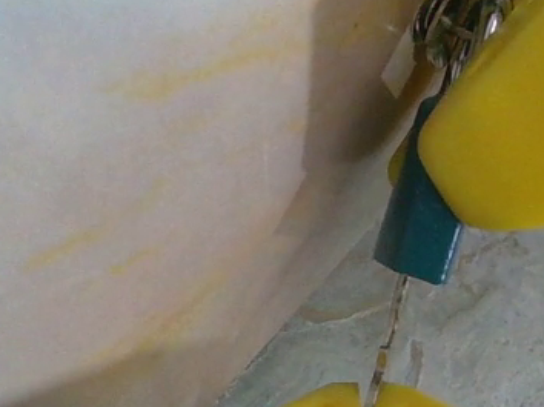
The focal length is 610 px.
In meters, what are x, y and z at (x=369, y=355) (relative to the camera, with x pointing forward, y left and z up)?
(0.199, -0.033, -0.051)

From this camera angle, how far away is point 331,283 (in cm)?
20.8

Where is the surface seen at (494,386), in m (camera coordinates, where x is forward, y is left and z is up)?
(0.217, -0.083, -0.069)

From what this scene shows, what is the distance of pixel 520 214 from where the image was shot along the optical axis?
0.070 m

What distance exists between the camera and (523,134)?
67 mm

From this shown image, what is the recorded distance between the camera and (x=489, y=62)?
68 mm

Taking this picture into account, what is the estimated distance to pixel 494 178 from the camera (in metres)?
0.070

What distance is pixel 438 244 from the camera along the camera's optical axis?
79 millimetres

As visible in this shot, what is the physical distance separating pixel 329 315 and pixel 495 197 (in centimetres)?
13.5

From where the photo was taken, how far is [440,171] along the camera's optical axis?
7.4 cm

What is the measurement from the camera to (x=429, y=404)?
8.0cm

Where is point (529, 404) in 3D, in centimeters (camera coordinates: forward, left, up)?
(22.0, -9.8, -7.7)

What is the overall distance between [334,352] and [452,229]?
0.404 feet

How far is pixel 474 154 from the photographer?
0.070m
